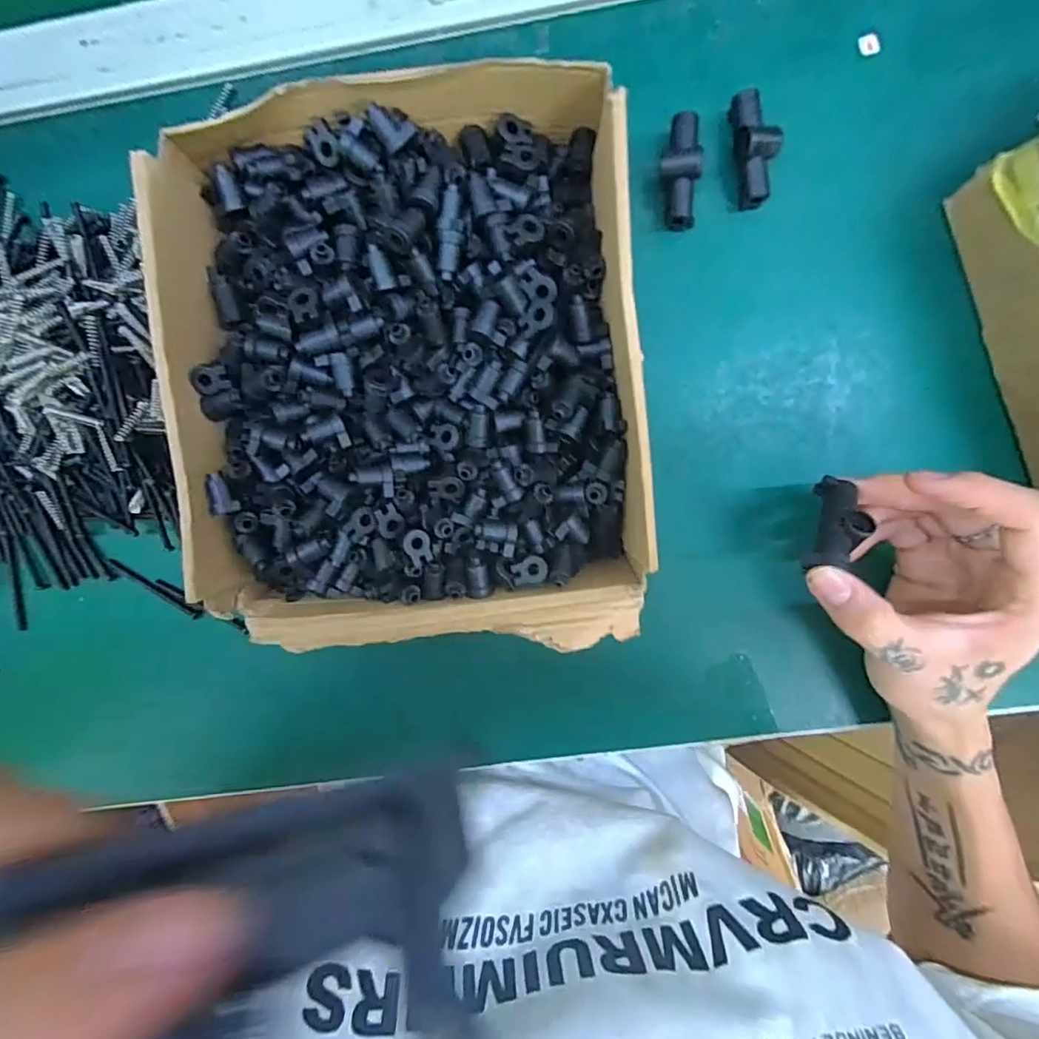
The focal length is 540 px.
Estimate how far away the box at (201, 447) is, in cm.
25.8
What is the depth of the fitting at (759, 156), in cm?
26.8
